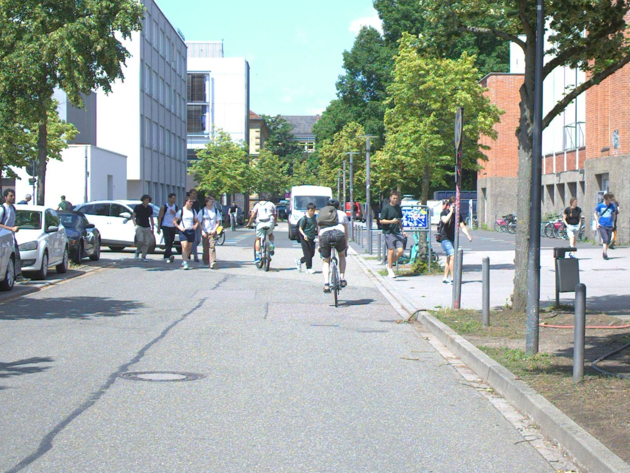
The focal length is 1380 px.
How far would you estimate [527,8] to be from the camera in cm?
1726

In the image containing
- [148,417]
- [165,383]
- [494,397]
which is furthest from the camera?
[165,383]

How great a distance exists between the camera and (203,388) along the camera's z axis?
11.7m

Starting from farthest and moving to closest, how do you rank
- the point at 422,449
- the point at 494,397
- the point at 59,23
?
the point at 59,23, the point at 494,397, the point at 422,449

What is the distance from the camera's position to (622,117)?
4992 cm

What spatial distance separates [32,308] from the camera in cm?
2015

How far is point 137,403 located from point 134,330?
255 inches

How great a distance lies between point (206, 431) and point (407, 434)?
1383 millimetres

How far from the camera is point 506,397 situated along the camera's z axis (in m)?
11.3

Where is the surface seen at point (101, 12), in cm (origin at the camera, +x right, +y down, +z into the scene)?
(-502, -521, 3232)

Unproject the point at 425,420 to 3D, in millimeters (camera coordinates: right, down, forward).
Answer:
(803, 1321, 9973)

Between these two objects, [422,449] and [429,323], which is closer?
[422,449]

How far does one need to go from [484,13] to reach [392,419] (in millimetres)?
8589

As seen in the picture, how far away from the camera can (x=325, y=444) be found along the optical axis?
29.3 ft

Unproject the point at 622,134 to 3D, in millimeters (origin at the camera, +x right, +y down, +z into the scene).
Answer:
(11172, -3674, 49960)

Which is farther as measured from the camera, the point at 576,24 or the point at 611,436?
the point at 576,24

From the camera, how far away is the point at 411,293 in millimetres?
25267

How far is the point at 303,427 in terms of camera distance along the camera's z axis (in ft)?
31.8

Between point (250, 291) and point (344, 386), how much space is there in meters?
13.2

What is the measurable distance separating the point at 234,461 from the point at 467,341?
270 inches

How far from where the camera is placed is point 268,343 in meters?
15.7

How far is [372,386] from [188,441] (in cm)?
309

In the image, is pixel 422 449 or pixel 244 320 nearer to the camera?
pixel 422 449
